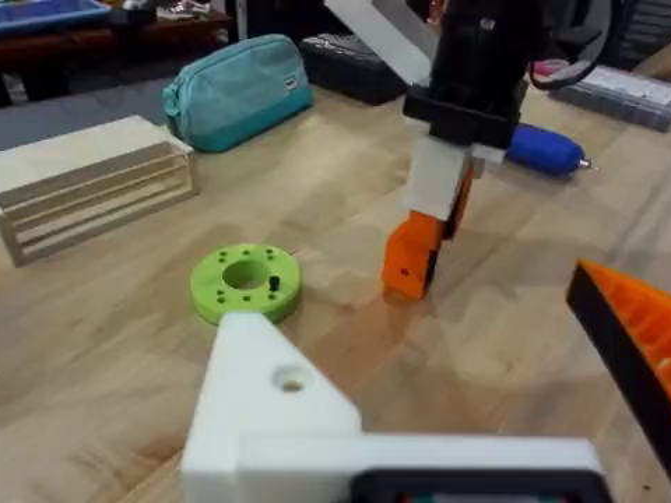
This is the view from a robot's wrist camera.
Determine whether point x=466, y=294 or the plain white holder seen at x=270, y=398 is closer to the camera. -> The plain white holder seen at x=270, y=398
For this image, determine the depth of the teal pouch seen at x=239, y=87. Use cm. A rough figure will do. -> Roughly 63 centimetres
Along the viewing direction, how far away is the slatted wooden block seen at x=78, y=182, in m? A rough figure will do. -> Roughly 0.48 metres
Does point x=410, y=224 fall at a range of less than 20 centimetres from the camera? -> No
